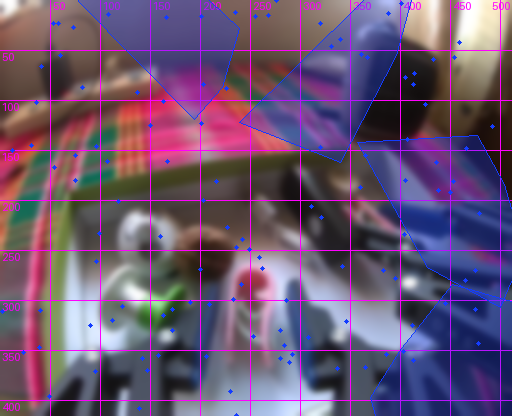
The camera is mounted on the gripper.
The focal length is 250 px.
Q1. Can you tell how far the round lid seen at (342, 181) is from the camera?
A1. 6.8 inches

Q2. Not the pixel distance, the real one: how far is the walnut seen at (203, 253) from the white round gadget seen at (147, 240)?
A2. 1.3 inches

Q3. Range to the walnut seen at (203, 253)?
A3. 4.6 inches

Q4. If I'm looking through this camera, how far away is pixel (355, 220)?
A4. 6.1 inches

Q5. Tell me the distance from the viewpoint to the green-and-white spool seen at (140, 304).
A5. 3.6 inches

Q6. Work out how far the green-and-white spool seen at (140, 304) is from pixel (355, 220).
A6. 5.2 inches

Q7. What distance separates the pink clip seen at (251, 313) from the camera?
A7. 4.4 inches

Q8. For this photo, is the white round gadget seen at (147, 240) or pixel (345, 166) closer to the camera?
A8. the white round gadget seen at (147, 240)

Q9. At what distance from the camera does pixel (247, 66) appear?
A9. 16.5 inches

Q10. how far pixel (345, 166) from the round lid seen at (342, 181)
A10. 0.9 inches

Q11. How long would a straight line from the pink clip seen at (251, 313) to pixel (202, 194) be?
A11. 3.2 inches

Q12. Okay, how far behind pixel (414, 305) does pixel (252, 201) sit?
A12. 3.1 inches

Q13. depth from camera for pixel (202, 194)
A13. 6.3 inches

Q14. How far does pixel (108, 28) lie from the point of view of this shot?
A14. 12.4 inches

